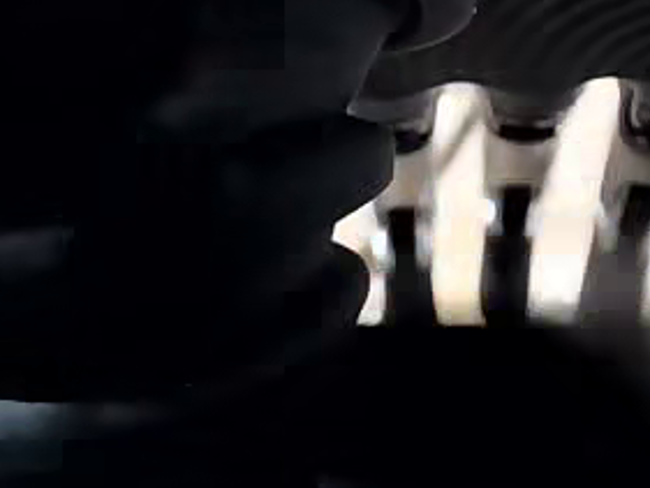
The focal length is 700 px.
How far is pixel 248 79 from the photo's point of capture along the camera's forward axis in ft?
0.173

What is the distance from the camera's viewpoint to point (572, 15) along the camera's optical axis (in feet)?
0.258

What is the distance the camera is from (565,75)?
9.3 centimetres

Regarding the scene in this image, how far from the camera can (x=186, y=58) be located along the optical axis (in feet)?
0.157

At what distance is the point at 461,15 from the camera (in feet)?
0.229

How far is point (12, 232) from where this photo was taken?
0.050 m

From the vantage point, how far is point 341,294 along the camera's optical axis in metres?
0.067

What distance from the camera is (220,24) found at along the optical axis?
0.159 ft

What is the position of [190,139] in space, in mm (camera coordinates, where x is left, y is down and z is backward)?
(9, -7, -53)

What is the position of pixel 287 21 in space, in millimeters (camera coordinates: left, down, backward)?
(2, -15, -53)

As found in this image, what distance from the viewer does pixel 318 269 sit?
66 millimetres
